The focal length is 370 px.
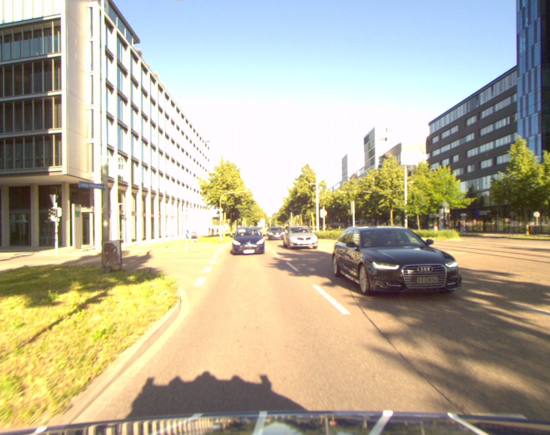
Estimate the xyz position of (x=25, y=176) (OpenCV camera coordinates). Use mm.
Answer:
(-23433, -3802, 33744)

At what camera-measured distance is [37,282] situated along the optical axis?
12.5 meters

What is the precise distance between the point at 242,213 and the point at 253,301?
64037mm

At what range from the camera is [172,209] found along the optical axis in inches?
2507

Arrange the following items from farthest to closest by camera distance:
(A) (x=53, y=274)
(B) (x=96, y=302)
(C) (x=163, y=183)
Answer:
(C) (x=163, y=183)
(A) (x=53, y=274)
(B) (x=96, y=302)

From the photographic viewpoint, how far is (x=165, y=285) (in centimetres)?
942

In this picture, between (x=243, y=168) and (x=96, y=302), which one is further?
(x=243, y=168)

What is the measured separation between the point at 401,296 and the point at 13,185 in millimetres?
45697

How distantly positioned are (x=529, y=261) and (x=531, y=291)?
7080mm

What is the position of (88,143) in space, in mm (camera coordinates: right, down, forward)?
(-18643, -7287, 36081)

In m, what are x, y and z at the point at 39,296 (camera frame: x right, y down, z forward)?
(-5.87, 1.96, 8.91)

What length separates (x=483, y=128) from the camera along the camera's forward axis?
75017 mm

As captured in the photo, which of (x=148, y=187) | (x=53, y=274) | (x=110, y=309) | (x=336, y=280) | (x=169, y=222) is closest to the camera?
(x=110, y=309)

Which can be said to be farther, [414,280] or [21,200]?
[21,200]

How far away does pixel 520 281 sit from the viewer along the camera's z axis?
9945 millimetres

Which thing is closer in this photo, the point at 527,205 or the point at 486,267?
the point at 486,267

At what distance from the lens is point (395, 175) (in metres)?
51.2

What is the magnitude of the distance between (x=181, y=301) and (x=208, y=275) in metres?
4.24

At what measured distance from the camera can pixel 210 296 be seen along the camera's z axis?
9.06m

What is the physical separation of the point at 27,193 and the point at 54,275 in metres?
34.2

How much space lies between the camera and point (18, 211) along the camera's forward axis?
41146mm

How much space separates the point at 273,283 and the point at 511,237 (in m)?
38.6

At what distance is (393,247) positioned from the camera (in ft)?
33.9
